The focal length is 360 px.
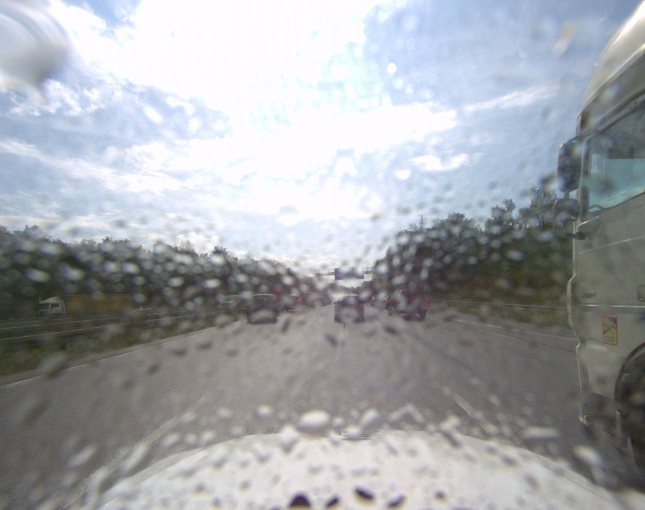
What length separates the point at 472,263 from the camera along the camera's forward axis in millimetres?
51477

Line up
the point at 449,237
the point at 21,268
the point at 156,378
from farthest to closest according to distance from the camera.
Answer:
the point at 449,237 > the point at 21,268 > the point at 156,378

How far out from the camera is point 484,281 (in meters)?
44.1

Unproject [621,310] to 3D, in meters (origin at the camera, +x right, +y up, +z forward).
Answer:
(2.36, -0.42, 2.66)

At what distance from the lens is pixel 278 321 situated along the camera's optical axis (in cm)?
2152

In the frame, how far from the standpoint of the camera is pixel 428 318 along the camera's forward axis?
2130 cm

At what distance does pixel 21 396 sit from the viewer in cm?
588

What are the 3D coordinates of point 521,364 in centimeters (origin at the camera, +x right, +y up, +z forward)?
(415, -224, 705)

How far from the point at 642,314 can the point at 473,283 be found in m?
47.2

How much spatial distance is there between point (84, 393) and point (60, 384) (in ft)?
2.95

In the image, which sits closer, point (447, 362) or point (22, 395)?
point (22, 395)

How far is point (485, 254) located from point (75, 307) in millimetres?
70367

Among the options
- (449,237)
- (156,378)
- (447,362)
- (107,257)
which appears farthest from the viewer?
(107,257)

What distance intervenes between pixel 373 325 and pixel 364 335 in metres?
4.08

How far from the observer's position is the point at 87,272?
81.3 meters

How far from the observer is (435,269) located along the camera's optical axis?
54534 mm

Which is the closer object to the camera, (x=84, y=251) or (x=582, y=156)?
(x=582, y=156)

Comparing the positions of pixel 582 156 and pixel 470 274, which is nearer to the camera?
pixel 582 156

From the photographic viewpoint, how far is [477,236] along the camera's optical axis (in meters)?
53.4

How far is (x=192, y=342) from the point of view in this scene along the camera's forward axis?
12472 millimetres

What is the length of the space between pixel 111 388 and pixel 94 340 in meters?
6.38

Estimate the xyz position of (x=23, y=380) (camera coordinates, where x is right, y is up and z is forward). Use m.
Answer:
(-5.58, -2.36, 7.02)

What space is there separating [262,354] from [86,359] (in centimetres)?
452
